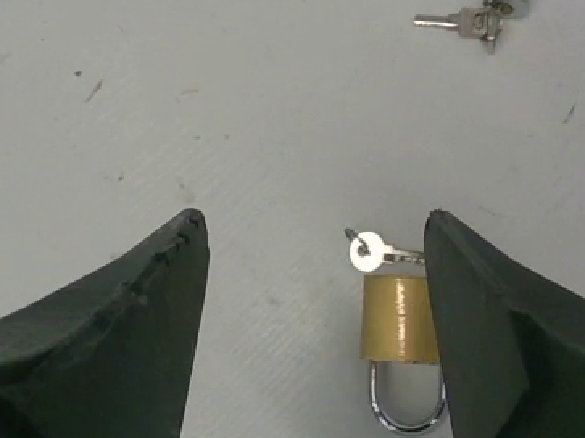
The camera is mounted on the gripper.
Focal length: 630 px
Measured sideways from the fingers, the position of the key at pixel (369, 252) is 2.5 cm right.
